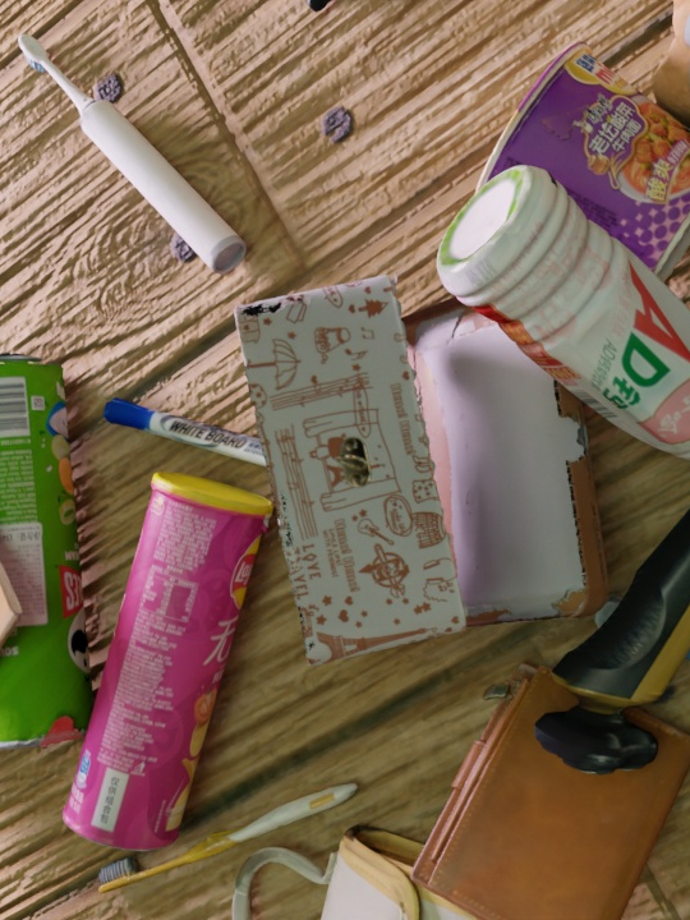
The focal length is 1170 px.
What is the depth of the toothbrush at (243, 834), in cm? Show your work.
Edge pixels: (99, 881), (357, 790)
Physical span across the view ≈ 16.4 cm
Span in the image = √((357 − 99)² + (881 − 790)²) = 274 px
Distance from the camera = focal length × physical span ÷ span in the image = 1170 × 16.4 ÷ 274 = 70.0 cm
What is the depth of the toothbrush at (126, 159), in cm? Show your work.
Edge pixels: (19, 37), (238, 265)
Physical span across the view ≈ 19.9 cm
Span in the image = √((238 − 19)² + (265 − 37)²) = 316 px
Distance from the camera = focal length × physical span ÷ span in the image = 1170 × 19.9 ÷ 316 = 73.7 cm
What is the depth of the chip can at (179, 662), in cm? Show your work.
Edge pixels: (213, 480), (115, 848)
Physical span across the view ≈ 22.3 cm
Span in the image = √((213 − 115)² + (848 − 480)²) = 381 px
Distance from the camera = focal length × physical span ÷ span in the image = 1170 × 22.3 ÷ 381 = 68.5 cm
